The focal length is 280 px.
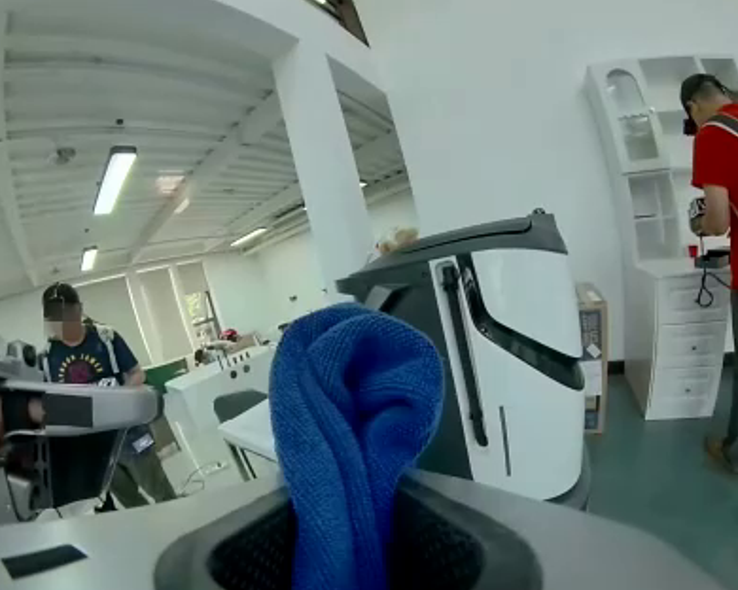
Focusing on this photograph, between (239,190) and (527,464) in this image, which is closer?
(527,464)

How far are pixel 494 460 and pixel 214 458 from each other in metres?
2.51

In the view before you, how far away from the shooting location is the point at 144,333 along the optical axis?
453.4cm

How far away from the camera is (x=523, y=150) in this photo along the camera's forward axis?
1.65 metres

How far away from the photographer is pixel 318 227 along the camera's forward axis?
1472 mm

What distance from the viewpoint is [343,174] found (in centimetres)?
145.0

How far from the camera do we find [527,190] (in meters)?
1.70

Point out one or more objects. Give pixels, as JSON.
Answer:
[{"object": "cloth", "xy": [349, 469]}]

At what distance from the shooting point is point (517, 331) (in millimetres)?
687

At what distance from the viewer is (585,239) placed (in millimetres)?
1567

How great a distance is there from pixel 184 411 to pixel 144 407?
3522 mm

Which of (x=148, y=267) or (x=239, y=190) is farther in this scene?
(x=148, y=267)

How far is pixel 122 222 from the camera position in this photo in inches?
124.88

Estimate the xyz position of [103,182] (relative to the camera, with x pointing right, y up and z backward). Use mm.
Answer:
(-2062, 949, -1687)

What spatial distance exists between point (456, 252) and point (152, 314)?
5.84 m

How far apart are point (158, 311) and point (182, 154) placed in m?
3.61

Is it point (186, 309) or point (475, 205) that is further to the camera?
point (186, 309)

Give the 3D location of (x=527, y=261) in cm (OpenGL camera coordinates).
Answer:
(39.4, 8.8, -67.2)
